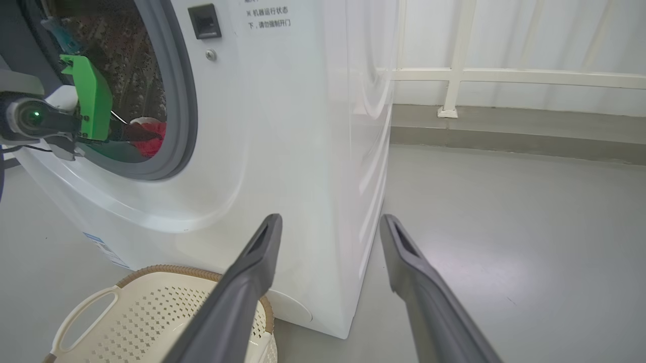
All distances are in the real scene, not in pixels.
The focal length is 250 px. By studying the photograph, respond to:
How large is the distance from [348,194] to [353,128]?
67 millimetres

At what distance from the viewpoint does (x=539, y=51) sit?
0.819 m

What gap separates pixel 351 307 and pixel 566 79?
1.040 meters

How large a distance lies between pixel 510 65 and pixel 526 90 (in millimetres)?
138

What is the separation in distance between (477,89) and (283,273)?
3.606 feet

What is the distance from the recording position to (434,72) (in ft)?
2.974

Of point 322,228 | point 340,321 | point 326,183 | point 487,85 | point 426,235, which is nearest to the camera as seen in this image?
point 326,183

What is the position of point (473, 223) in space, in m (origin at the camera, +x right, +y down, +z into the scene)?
(0.382, 0.058, 0.618)

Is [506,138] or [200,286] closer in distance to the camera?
[200,286]

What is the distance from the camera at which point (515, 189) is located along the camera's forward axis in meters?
0.704

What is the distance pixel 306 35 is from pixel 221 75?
0.293 ft

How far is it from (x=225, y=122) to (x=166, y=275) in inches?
12.89

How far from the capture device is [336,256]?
26.9cm

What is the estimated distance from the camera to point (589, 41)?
0.747m

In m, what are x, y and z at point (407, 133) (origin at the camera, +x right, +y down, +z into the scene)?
(0.324, -0.254, 0.936)

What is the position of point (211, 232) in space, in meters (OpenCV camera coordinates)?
(-0.144, 0.043, 0.322)

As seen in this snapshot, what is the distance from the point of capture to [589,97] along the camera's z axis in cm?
87.0

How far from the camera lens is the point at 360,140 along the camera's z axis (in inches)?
10.91

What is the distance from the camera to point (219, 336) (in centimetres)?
5.9

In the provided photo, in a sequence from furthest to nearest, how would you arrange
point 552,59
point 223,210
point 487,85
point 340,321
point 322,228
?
point 487,85, point 552,59, point 340,321, point 223,210, point 322,228

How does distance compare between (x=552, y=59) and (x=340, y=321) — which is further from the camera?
(x=552, y=59)

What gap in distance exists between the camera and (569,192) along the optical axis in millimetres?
676
